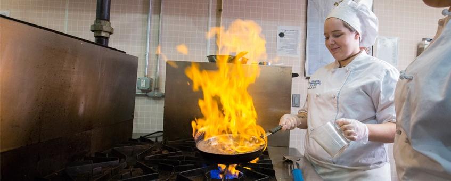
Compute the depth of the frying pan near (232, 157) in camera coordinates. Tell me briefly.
The camera is 1147 mm from the frying pan near (232, 157).
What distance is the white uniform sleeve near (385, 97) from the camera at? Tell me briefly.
1290 mm, roughly.
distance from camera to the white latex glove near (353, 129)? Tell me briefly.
The depth is 1142 mm.
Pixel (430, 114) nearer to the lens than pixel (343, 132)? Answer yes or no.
Yes.
